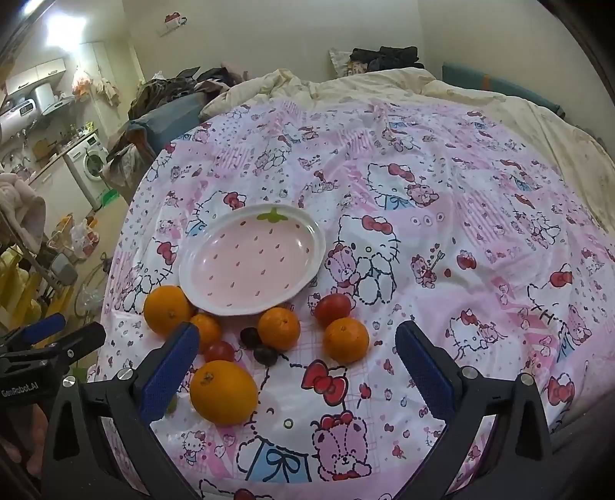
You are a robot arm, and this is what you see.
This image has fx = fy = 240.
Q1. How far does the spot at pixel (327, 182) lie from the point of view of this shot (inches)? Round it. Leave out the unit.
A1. 16

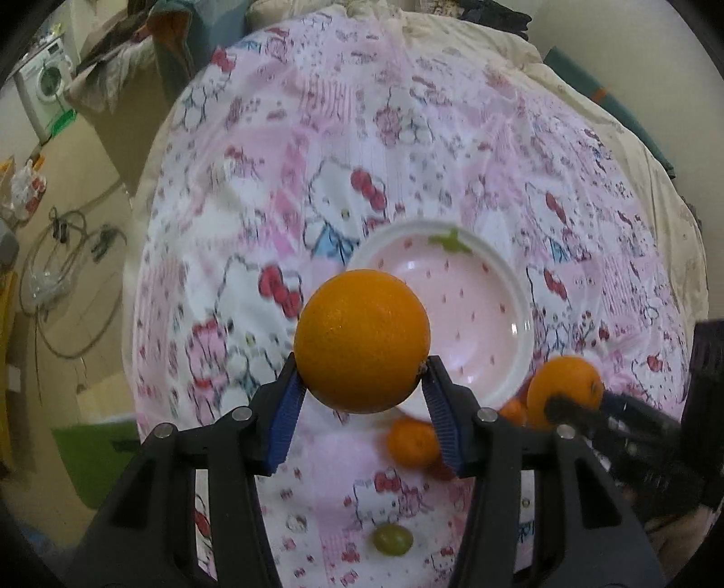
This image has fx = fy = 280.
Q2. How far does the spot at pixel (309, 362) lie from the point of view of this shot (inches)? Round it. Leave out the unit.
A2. 4

